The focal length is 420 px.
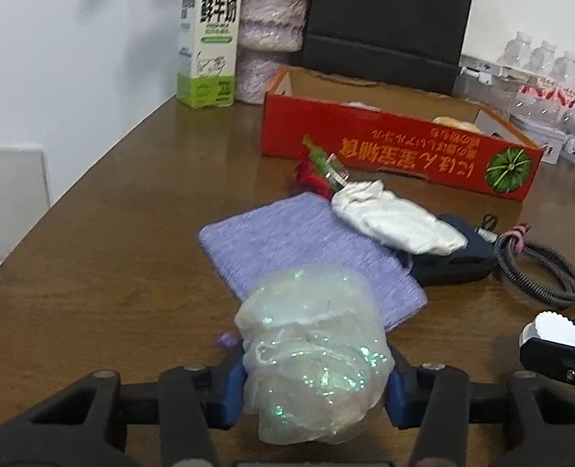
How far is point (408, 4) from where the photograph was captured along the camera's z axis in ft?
1.839

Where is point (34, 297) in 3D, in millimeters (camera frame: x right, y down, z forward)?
(-156, 37, 218)

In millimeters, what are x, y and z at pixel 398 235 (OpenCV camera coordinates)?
(66, 1, 242)

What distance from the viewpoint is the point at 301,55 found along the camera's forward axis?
2.032 ft

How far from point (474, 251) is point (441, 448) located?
241 mm

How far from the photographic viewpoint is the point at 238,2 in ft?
1.794

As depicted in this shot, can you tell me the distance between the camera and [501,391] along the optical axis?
0.093 m

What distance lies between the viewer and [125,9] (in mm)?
669

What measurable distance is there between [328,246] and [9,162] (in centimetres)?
90.1

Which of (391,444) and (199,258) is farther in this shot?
(199,258)

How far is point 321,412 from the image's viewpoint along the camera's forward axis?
0.107m

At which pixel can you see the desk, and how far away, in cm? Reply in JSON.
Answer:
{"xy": [96, 266], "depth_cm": 25.4}

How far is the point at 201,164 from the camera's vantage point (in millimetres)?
414

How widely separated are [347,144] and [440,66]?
0.989ft

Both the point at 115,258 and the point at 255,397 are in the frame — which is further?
the point at 115,258

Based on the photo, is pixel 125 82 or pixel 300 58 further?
pixel 125 82

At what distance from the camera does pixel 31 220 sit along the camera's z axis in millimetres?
892

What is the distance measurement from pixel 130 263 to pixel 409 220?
185mm
